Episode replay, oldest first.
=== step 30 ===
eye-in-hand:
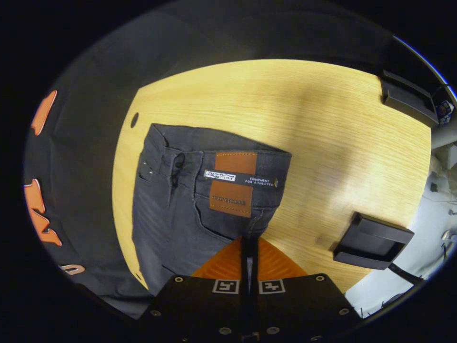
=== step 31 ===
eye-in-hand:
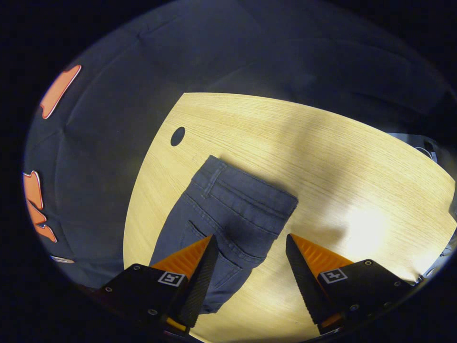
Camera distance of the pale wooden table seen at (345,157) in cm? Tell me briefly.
Roughly 14.7 cm from the viewpoint.
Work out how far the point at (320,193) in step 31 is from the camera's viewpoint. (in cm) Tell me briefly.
15.6 cm, roughly.
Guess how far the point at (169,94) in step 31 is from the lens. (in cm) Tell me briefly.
Depth: 40.7 cm.
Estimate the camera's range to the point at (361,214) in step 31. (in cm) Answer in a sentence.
That's 11.8 cm.
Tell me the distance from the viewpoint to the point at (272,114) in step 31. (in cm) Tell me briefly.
About 23.0 cm from the camera.
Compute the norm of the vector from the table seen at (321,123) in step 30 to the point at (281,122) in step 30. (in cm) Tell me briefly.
Roughly 4.4 cm in a straight line.
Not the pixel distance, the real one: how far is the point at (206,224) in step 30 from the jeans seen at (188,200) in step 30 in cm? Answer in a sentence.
My estimate is 4.7 cm.
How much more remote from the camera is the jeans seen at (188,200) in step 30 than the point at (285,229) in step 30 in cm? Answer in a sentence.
My estimate is 6.4 cm.
